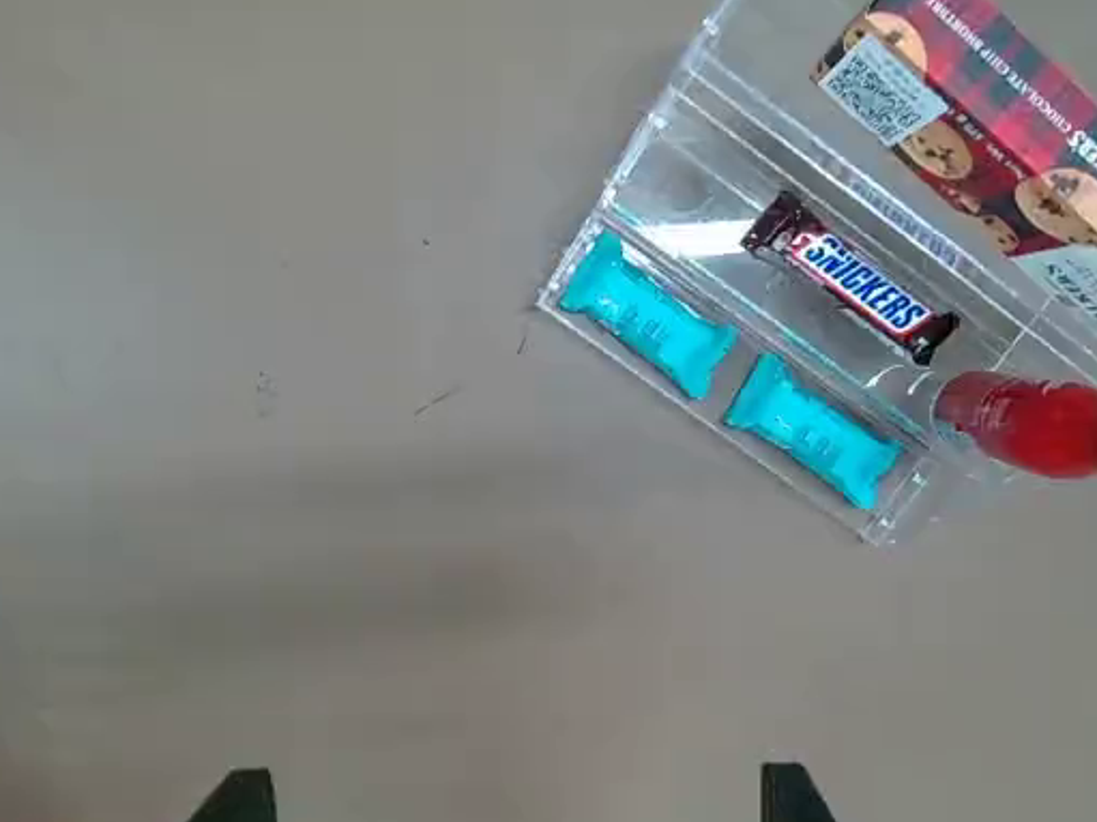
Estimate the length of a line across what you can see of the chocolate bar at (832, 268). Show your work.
True size ≈ 13.5 cm
Opposite edges: (762, 216), (938, 346)
Size in the image = √((938 - 762)² + (346 - 216)²) = 219 px
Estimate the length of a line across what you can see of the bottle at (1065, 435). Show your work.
True size ≈ 4.9 cm
Opposite edges: (1060, 476), (1072, 382)
Size in the image = √((1072 - 1060)² + (476 - 382)²) = 95 px
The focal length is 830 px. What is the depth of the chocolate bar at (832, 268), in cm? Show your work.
Distance = focal length × true size / size in the image = 830 × 13.5 / 219 = 51.2 cm
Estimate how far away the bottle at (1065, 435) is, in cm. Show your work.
Distance = focal length × true size / size in the image = 830 × 4.9 / 95 = 42.8 cm
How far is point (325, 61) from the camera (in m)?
0.57
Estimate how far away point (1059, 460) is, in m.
0.42
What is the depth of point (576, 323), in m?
0.60
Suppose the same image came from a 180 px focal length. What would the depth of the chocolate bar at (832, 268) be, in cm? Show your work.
Distance = focal length × true size / size in the image = 180 × 13.5 / 219 = 11.1 cm
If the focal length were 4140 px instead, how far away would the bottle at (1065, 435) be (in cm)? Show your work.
Distance = focal length × true size / size in the image = 4140 × 4.9 / 95 = 213.5 cm
